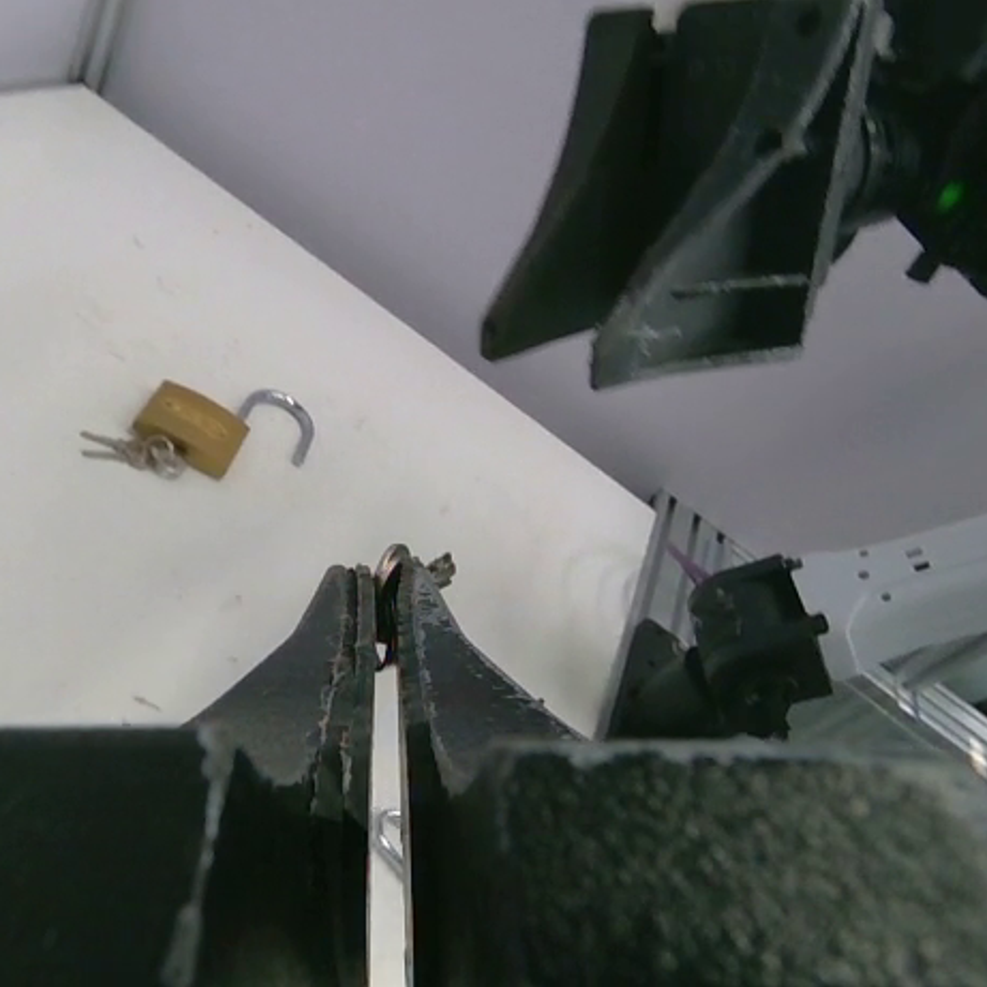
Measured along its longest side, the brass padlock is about 7 cm.
